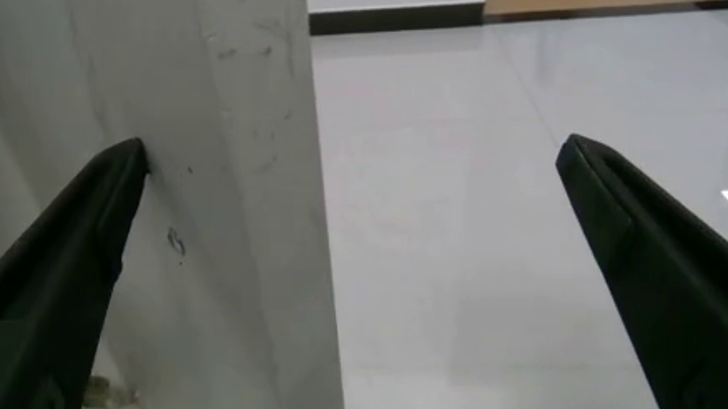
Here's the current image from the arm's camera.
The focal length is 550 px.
the spot at pixel (98,243) or the spot at pixel (344,2) farther away: the spot at pixel (344,2)
sensor-to-spot at pixel (670,225) distance: 9.5 cm
straight-line distance the spot at pixel (629,218) to the spot at pixel (409,15): 157.7 cm
sensor-to-spot at pixel (629,218) distance: 9.5 cm
